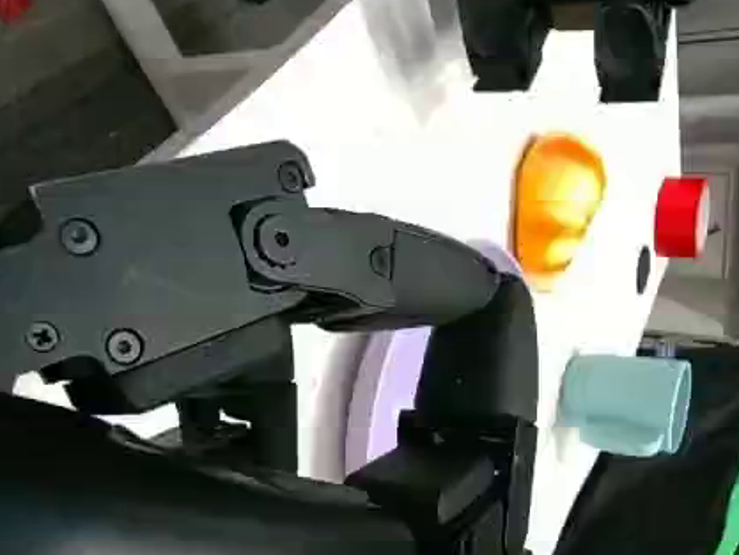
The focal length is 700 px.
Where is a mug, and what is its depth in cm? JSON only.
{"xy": [628, 401], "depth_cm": 56.1}
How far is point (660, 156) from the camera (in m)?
0.78
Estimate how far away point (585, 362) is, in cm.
59.2
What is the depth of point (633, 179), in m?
0.70
